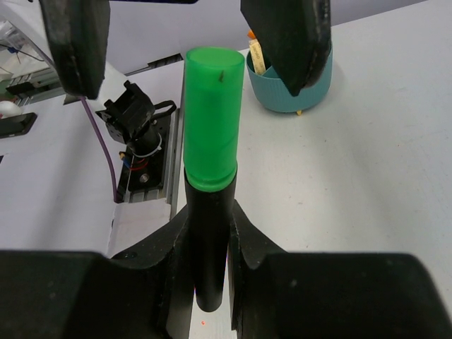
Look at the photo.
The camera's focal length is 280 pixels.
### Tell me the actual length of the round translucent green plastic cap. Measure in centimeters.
4 cm

